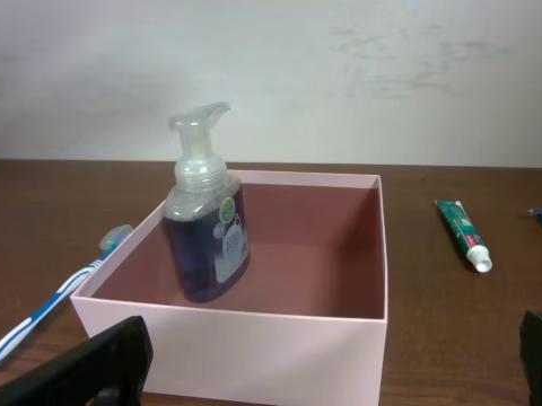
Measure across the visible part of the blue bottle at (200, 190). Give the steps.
Real size ≈ 17.2 cm
Edge pixels: (190, 111), (215, 296)
Size in pixels = √((215 - 190)² + (296 - 111)²) = 187 px
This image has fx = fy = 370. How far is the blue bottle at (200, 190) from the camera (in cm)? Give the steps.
Depth = focal length × real size / size in pixels = 370 × 17.2 / 187 = 34.0 cm
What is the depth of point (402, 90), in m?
0.566
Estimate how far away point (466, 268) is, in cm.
38.5
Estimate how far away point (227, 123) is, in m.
0.610
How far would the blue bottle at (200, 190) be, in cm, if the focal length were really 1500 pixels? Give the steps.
Depth = focal length × real size / size in pixels = 1500 × 17.2 / 187 = 138.0 cm
